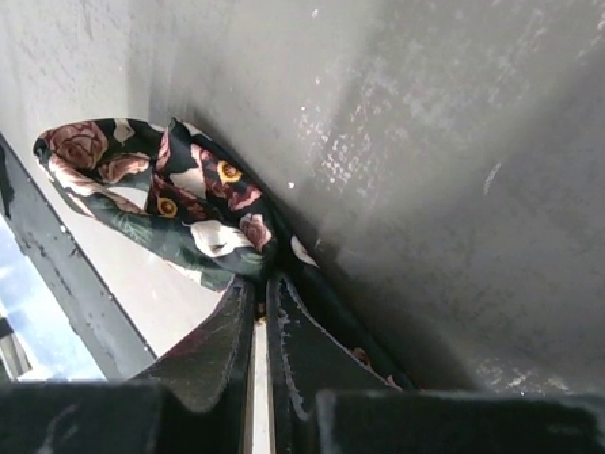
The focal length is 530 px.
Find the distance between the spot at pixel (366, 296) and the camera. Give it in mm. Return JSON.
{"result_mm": 129}
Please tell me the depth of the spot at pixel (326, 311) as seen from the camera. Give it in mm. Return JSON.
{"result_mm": 136}
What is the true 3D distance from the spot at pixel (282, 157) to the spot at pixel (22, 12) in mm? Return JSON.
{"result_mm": 164}
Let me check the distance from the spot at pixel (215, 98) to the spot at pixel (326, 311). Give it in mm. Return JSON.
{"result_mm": 63}
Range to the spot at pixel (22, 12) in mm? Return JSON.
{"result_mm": 219}
